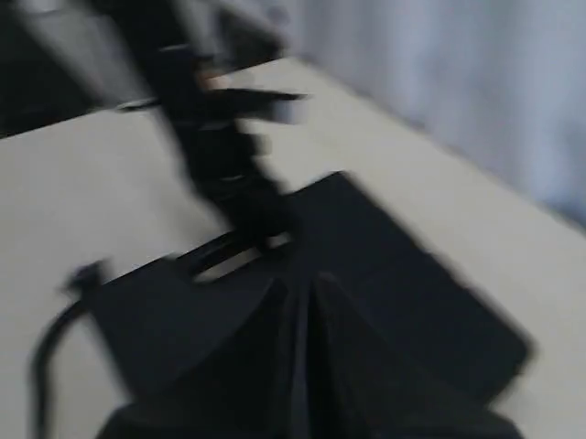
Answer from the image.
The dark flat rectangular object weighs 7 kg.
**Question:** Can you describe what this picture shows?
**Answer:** A blurry view of a dark, flat, rectangular object on a pale surface, with a black piece of equipment above it, a dark cable-like shape at the left and dark gripper parts at the bottom.

**Question:** What depth does the camera see point (414, 161) at? Give it in centimetres. Round it. Number only.
**Answer:** 61

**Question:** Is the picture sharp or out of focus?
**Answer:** The picture is badly out of focus, so fine details can't be made out.

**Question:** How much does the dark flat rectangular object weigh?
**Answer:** It weighs 7 kg.

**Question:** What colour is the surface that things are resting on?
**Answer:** The surface is a pale cream or beige colour.

